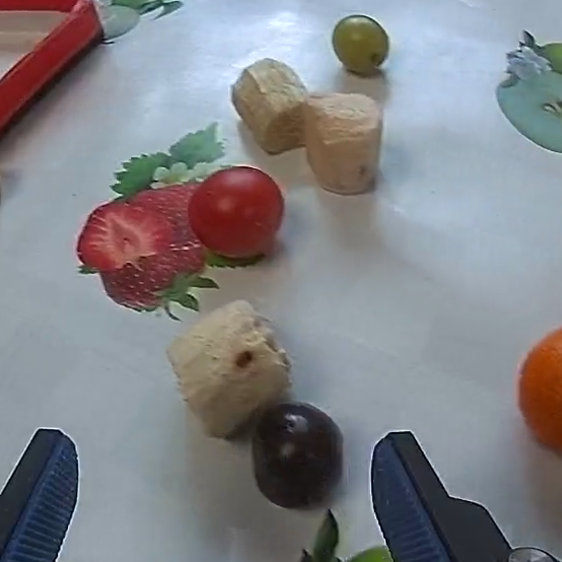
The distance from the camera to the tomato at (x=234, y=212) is 206 mm.
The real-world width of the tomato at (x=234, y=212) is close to 32 mm.
